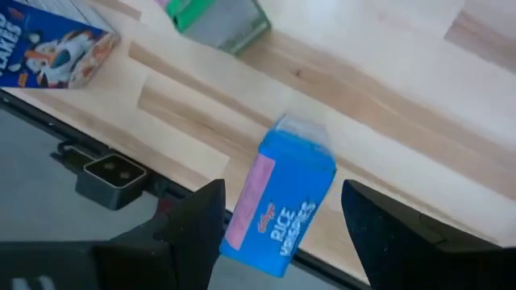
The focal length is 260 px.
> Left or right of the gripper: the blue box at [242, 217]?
Confirmed: left.
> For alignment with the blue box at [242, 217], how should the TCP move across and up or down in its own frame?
Move the gripper 2.0 cm left and 2.8 cm down.
